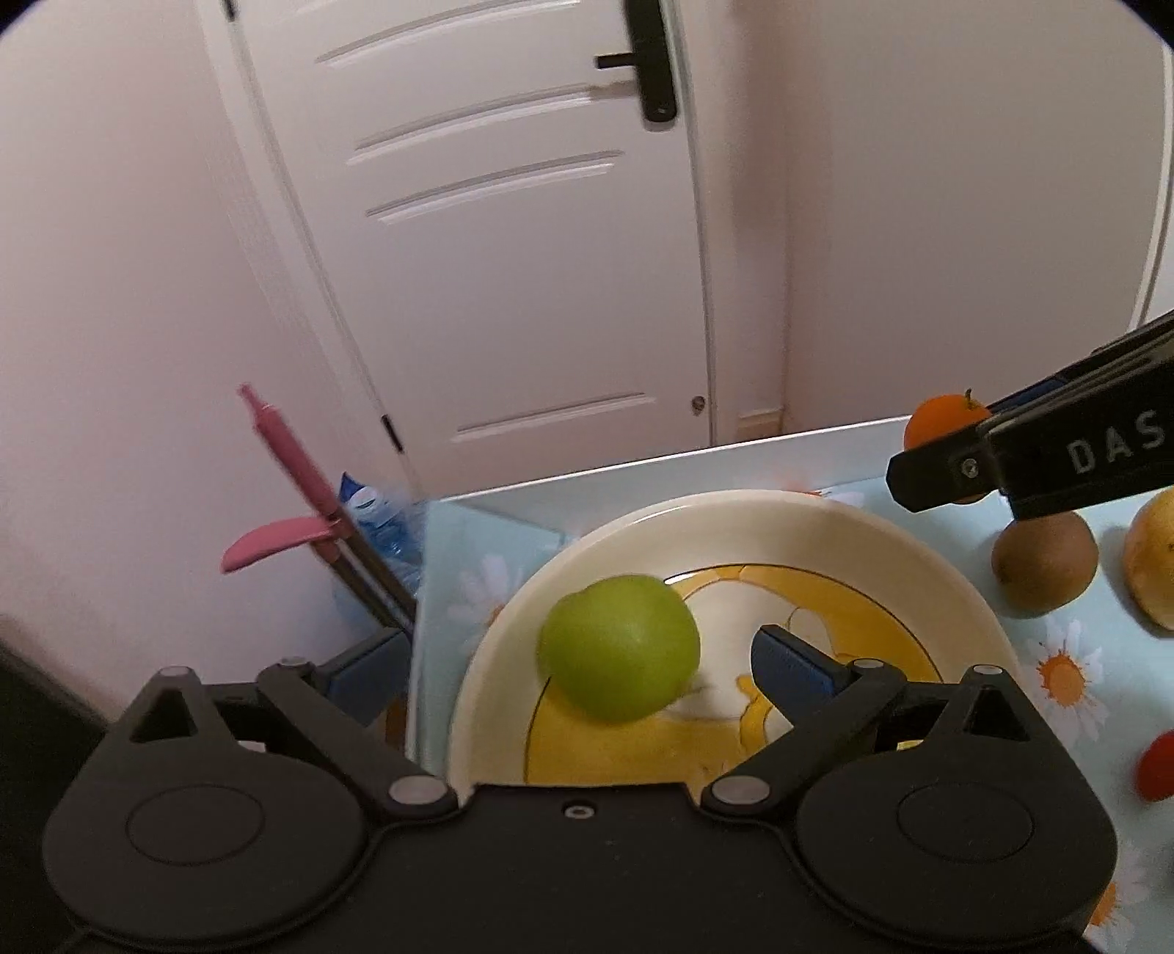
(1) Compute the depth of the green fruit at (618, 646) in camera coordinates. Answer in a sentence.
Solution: The camera is 17.0 centimetres from the green fruit at (618, 646).
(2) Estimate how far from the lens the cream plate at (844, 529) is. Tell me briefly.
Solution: About 20.7 centimetres from the camera.
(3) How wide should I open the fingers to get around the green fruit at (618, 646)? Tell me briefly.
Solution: About 5.5 centimetres.
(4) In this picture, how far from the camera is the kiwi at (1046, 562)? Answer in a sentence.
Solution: I'd estimate 17.3 centimetres.
